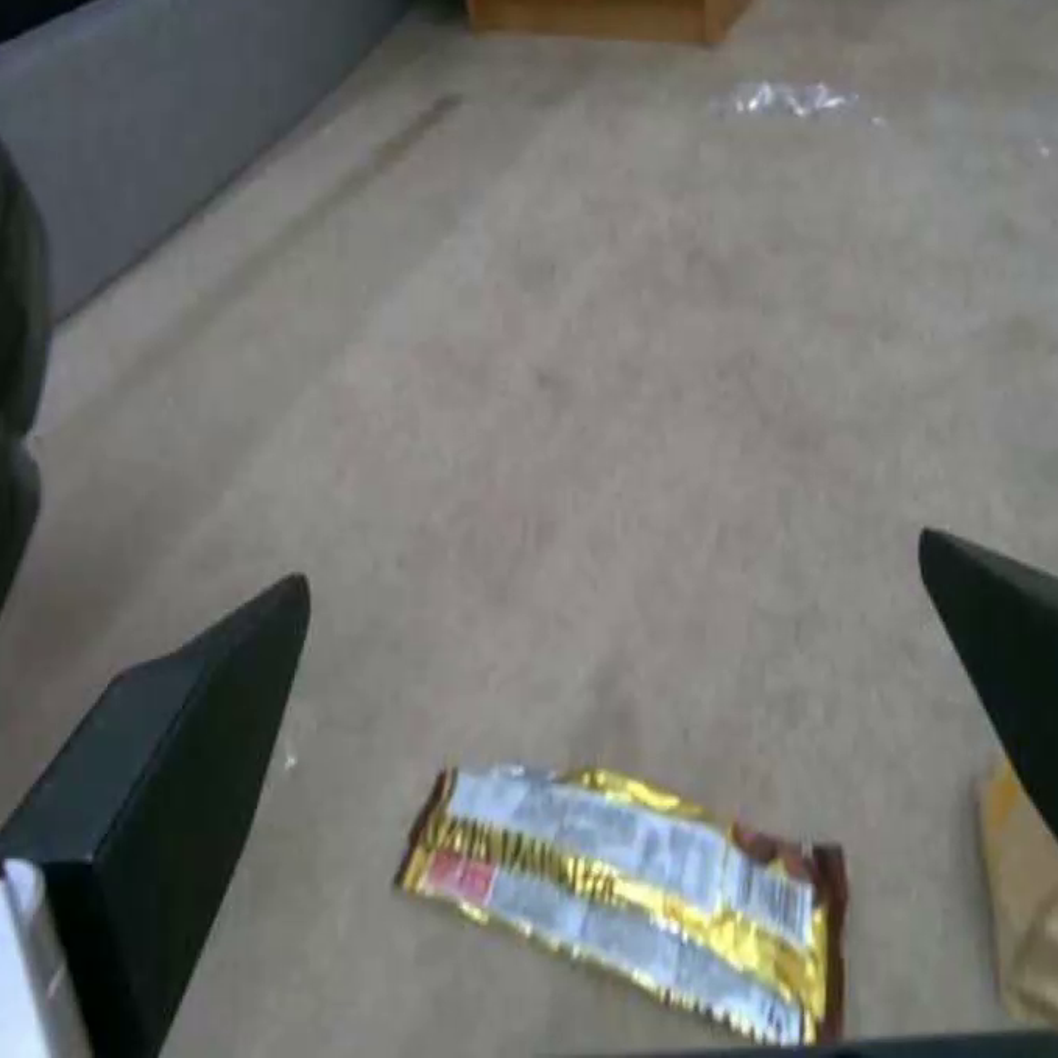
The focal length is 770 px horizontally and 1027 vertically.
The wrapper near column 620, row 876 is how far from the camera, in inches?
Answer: From the lens, the wrapper near column 620, row 876 is about 13.9 in away.
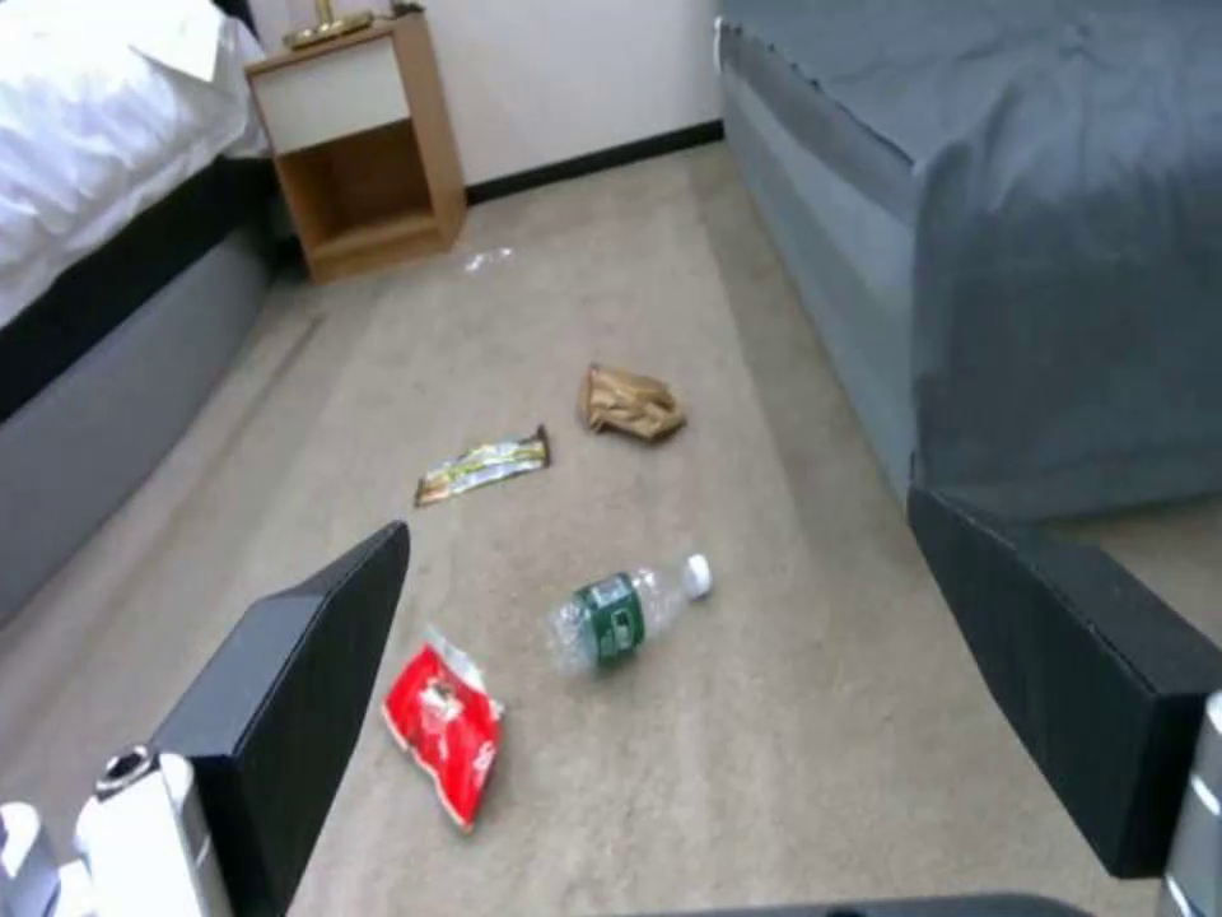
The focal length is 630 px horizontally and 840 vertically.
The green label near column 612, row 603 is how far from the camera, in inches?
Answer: From the lens, the green label near column 612, row 603 is about 24.0 in away.
